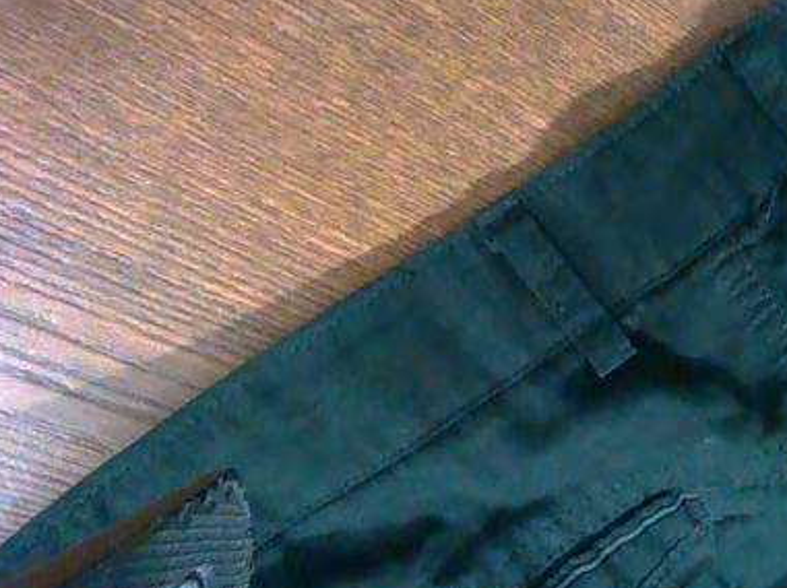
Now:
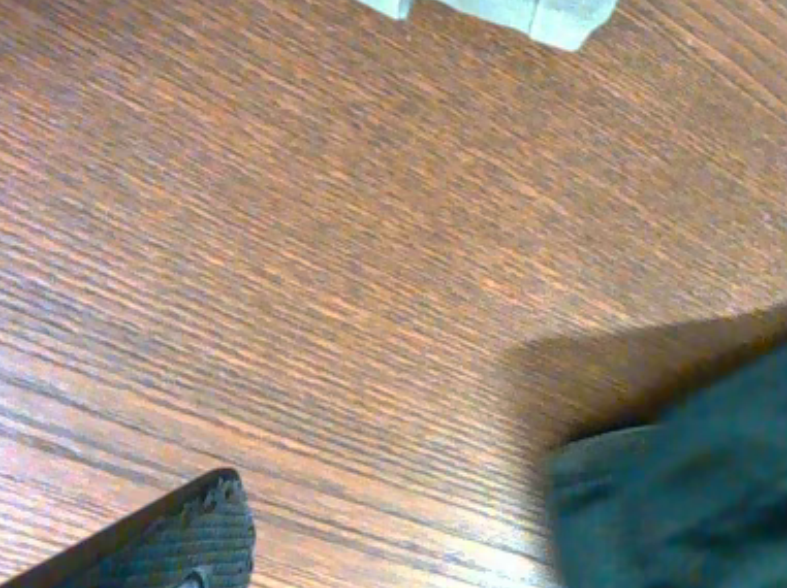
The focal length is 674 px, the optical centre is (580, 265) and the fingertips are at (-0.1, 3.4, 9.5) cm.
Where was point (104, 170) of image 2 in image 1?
[91, 92]
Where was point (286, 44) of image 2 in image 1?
out of view
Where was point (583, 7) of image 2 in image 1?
out of view
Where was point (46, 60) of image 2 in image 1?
out of view
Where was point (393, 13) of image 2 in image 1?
out of view
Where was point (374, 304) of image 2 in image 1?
[378, 239]
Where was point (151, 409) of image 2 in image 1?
[144, 344]
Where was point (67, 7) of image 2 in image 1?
out of view
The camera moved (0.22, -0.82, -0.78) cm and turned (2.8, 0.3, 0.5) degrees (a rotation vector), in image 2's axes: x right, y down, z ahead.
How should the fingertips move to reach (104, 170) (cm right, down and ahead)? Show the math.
Same point in image 1: (91, 92)
Lens distortion: small
Corrected for the turn = (91, 92) rotated by (-2.8, -0.3, -0.5) degrees = (90, 130)
Shift in y = 130 - 170 = -40 px
Pixels from centre = 130 - 265 = -135 px
Depth = (focal length * move down - pixels from centre * move ahead) / shift = (674 * (-0.82) - (-135) * (-0.78)) / (-40) = (-552.68 - 105.3) / (-40) = -657.98 / (-40) = 16.4 cm
Right of the camera ~ -11.8 cm
Down from the camera ~ -2.4 cm
From the fingertips = (right, down, depth) - fingertips = (-11.8, -2.4, 16.4) - (-0.1, 3.4, 9.5) = (-11.7, -5.8, 6.9) cm
Would closing now pinch that exact spot? no
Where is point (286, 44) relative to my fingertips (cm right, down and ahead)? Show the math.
Same point in image 1: out of view, so can't triangulate
Depth by eye ~ 16.5 cm
Right of the camera = (x - centre x) * depth / focal length = (286 - 580) * 16.5 / 674 = -7.2 cm
Down from the camera = (y - centre y) * depth / focal length = (44 - 265) * 16.5 / 674 = -5.4 cm
From the fingertips = (right, down, depth) - fingertips = (-7.2, -5.4, 16.5) - (-0.1, 3.4, 9.5) = (-7.1, -8.8, 7.0) cm
Would closing now pinch that exact spot? no
